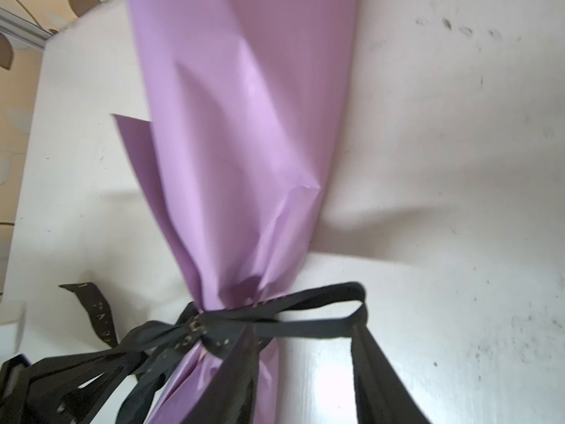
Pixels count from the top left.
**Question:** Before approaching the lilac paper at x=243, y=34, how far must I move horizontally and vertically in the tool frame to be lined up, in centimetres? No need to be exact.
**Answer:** Left by 3 cm and up by 9 cm

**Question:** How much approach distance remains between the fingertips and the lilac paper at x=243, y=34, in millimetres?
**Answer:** ~92 mm

